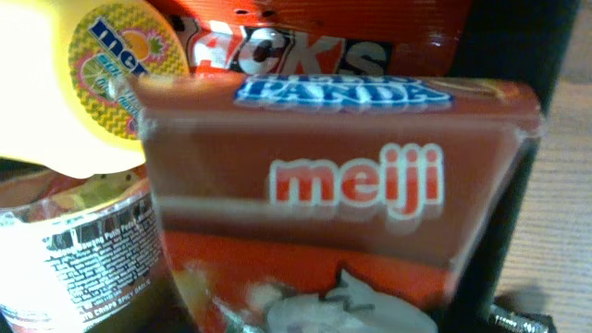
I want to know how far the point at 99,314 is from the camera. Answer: 11.8 centimetres
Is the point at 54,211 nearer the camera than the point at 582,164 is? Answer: yep
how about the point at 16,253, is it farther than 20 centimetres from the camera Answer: nope
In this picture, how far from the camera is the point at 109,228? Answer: 11.1 centimetres
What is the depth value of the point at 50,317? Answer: 11.3 centimetres
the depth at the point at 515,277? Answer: 15.9 centimetres
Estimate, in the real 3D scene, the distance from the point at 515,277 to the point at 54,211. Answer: 21.3 centimetres
